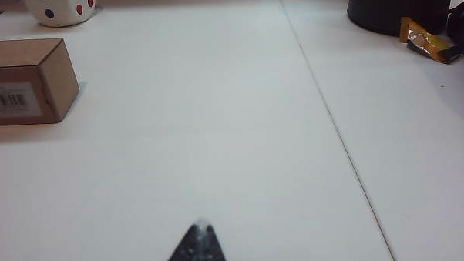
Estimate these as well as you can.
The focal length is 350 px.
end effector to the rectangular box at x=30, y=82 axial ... 8.9 in
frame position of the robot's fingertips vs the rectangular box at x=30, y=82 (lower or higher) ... lower
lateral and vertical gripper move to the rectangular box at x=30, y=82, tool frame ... 7.5 in left / 3.5 in down
